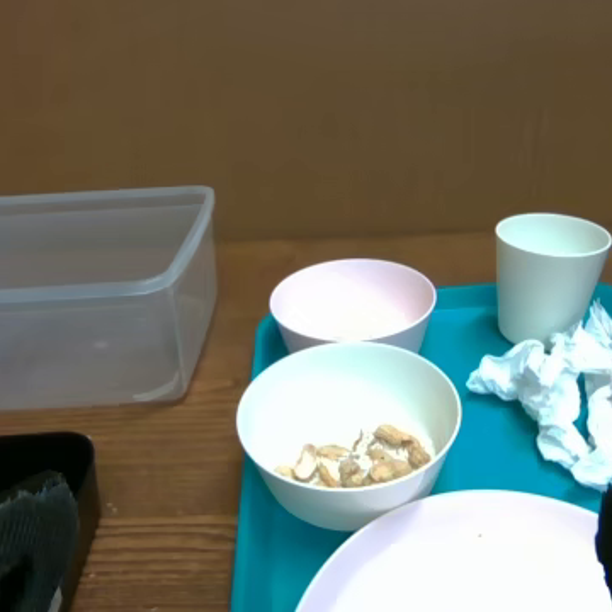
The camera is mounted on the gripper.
The estimated width of the cup is 0.063 metres.
In camera coordinates, the bowl at (x=345, y=388) has a depth of 0.331 metres.
